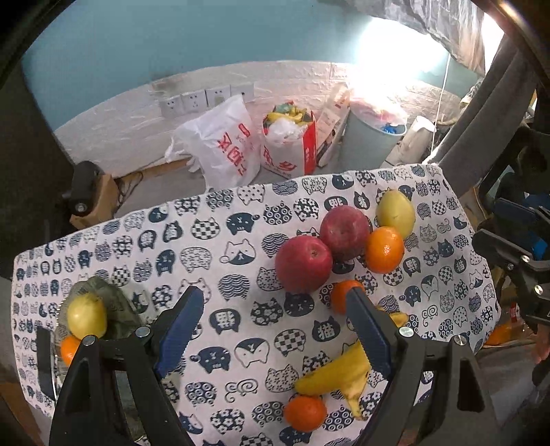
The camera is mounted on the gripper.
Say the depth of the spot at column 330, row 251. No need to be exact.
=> 26cm
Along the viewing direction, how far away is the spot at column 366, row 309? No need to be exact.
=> 9cm
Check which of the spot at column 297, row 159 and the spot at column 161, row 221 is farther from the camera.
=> the spot at column 297, row 159
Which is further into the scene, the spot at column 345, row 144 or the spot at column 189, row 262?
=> the spot at column 345, row 144
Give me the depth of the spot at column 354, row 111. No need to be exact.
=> 62cm
